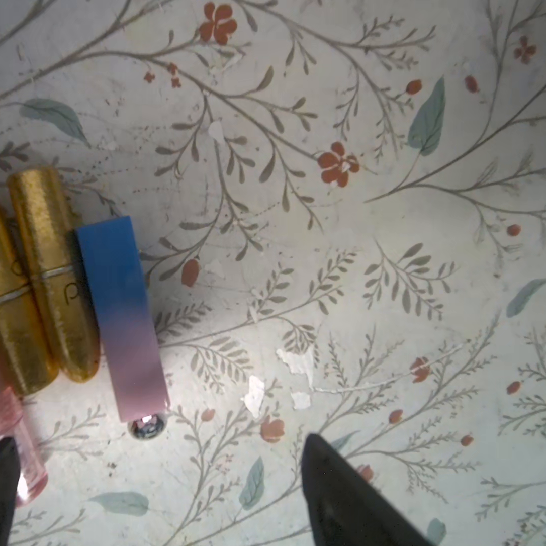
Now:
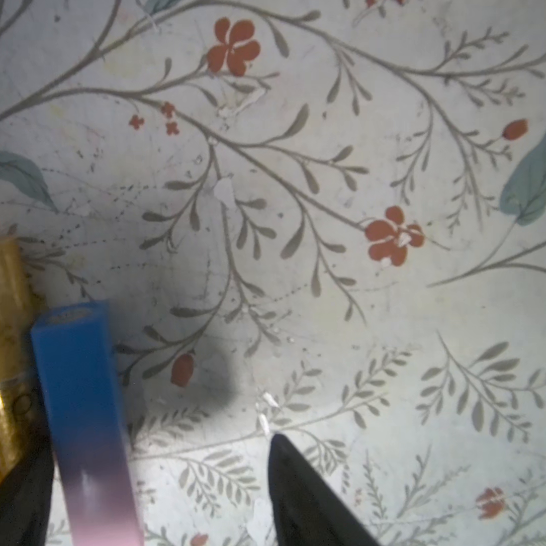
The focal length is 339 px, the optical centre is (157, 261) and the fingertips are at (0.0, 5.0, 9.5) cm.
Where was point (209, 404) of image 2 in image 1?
[211, 300]
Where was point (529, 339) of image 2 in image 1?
[436, 240]
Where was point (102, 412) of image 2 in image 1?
[136, 297]
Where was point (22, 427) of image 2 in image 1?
[72, 310]
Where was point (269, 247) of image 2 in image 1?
[250, 173]
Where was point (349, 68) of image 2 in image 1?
[299, 41]
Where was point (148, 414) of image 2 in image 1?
[165, 310]
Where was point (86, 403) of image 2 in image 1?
[124, 290]
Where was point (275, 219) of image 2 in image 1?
[254, 152]
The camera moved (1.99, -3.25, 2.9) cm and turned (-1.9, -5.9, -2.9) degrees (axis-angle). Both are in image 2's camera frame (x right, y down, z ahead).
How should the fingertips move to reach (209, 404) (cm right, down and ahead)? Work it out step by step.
Same point in image 1: (211, 300)
Lens distortion: small
With the camera's turn undone = (211, 300) rotated by (1.9, 5.9, 2.9) degrees = (245, 293)
Parallax in y = 293 - 404 = -111 px
Pixels from centre = 293 - 261 = 32 px
Depth = (focal length * move down - pixels from centre * move ahead) / parallax = (339 * (-3.25) - 32 * 2.9) / (-111) = (-1101.75 - 92.8) / (-111) = -1194.55 / (-111) = 10.8 cm
Right of the camera: about 1.6 cm
Down from the camera: about 4.2 cm
From the fingertips = (right, down, depth) - fingertips = (1.6, 4.2, 10.8) - (0.0, 5.0, 9.5) = (1.6, -0.8, 1.3) cm
Is that point where the fingertips would close? maybe
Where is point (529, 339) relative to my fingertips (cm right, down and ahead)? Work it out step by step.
Same point in image 1: (436, 240)
Lens distortion: small
With the camera's turn undone = (436, 240) rotated by (1.9, 5.9, 2.9) degrees = (502, 243)
Parallax in y = 243 - 339 = -96 px
Pixels from centre = 243 - 261 = -18 px
Depth = (focal length * move down - pixels from centre * move ahead) / parallax = (339 * (-3.25) - (-18) * 2.9) / (-96) = (-1101.75 - (-52.2)) / (-96) = -1049.55 / (-96) = 10.9 cm
Right of the camera = (x - centre x) * depth / focal length = (529 - 157) * 10.9 / 339 = 12.0 cm
Down from the camera = (y - centre y) * depth / focal length = (339 - 261) * 10.9 / 339 = 2.5 cm
From the fingertips = (right, down, depth) - fingertips = (12.0, 2.5, 10.9) - (0.0, 5.0, 9.5) = (12.0, -2.5, 1.4) cm
Is that point where the fingertips would close? no
